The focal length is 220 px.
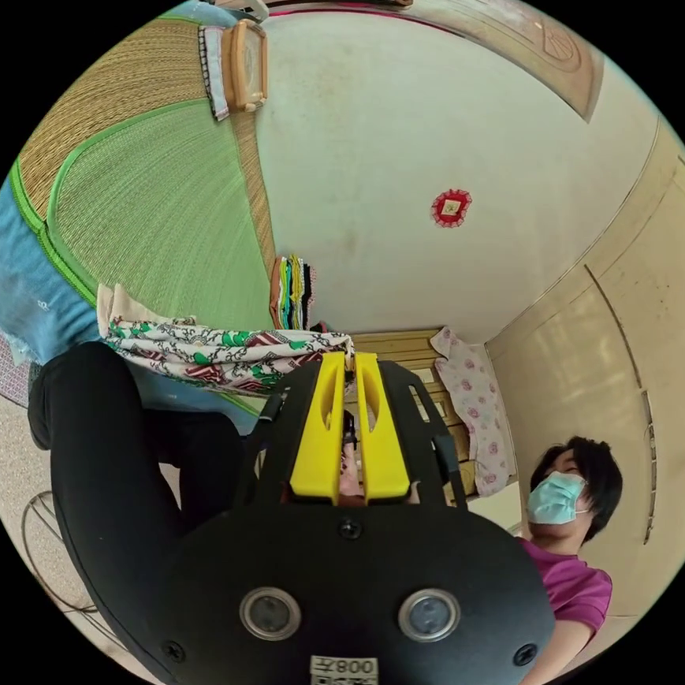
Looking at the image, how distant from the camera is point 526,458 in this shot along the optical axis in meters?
2.370

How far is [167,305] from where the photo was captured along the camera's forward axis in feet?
1.359

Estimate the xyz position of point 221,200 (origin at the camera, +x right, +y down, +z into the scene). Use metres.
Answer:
(-0.457, -0.541, 0.672)

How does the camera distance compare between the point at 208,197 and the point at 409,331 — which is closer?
the point at 208,197

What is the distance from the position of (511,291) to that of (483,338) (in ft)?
4.253

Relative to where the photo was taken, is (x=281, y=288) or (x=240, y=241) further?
(x=281, y=288)

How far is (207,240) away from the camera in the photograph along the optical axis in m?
0.605

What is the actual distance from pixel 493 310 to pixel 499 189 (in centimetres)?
185.6

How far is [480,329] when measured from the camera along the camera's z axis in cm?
304.6

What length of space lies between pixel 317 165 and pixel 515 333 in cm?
352.8

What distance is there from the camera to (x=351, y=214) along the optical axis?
1446 millimetres

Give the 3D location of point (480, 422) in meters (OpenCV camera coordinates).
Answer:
(1.613, 0.918, 2.159)

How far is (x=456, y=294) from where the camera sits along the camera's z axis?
2296mm

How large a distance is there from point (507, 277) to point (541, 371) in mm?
1531

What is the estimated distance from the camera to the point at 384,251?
1.764 meters

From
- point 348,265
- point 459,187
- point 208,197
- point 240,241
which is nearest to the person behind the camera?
point 208,197

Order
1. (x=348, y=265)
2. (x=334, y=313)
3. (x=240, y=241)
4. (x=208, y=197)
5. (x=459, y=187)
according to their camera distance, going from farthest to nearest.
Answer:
(x=334, y=313)
(x=348, y=265)
(x=459, y=187)
(x=240, y=241)
(x=208, y=197)

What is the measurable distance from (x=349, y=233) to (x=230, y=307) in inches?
45.70

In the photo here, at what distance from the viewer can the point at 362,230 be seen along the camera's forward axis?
158.0 cm

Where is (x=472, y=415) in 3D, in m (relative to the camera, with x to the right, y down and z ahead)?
(1.521, 0.838, 2.212)

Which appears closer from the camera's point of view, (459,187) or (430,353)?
(459,187)

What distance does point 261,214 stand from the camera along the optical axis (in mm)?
1187

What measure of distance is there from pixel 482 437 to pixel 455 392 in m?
0.635
